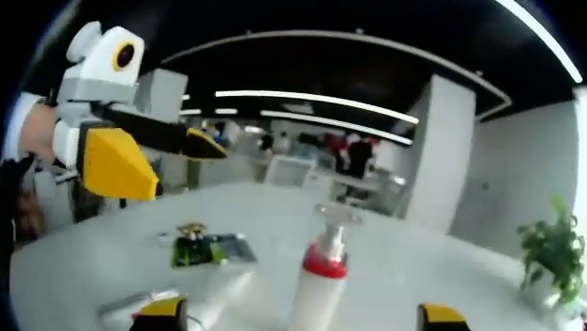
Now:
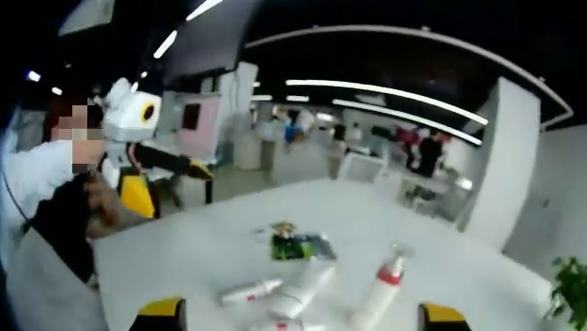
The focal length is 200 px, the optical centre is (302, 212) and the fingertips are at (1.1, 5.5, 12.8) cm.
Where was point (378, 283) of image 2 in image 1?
[307, 279]
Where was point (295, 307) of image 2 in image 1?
[192, 330]
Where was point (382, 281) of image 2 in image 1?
[316, 274]
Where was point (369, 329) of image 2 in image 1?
out of view
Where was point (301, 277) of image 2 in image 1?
[204, 287]
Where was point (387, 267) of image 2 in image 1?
[318, 250]
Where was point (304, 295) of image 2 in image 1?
[207, 312]
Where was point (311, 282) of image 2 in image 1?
[218, 293]
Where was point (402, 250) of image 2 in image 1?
[338, 218]
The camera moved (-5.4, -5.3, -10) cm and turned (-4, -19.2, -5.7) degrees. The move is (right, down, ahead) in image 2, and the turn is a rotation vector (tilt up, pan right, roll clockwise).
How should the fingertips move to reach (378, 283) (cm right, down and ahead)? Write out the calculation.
In image 1: (307, 279)
Lens distortion: too large to triangulate
Depth by eye ≈ 25.6 cm
Right of the camera ≈ 10.7 cm
Down from the camera ≈ 10.1 cm
From the fingertips = (right, down, depth) - fingertips = (10.7, 10.1, 25.6) - (1.1, 5.5, 12.8) = (9.6, 4.6, 12.8) cm
Is that point where the fingertips would close? no
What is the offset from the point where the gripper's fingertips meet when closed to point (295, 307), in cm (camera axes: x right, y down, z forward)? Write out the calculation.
In image 1: (192, 330)
Lens distortion: too large to triangulate
Depth by eye ≈ 29.7 cm
Right of the camera ≈ -1.2 cm
Down from the camera ≈ 15.3 cm
From the fingertips = (right, down, depth) - fingertips = (-1.2, 15.3, 29.7) - (1.1, 5.5, 12.8) = (-2.3, 9.8, 16.9) cm
Is that point where the fingertips would close? no
